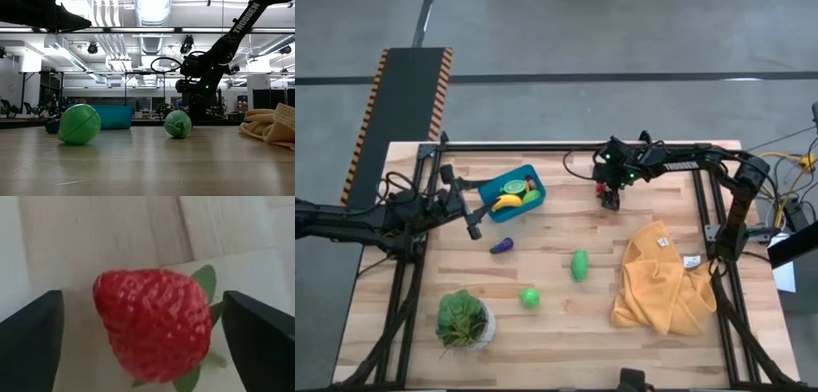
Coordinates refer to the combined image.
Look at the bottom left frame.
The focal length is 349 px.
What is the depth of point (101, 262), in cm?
11.9
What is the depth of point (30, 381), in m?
0.076
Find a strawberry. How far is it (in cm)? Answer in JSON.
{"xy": [152, 321], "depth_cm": 9.2}
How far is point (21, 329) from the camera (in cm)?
7.8
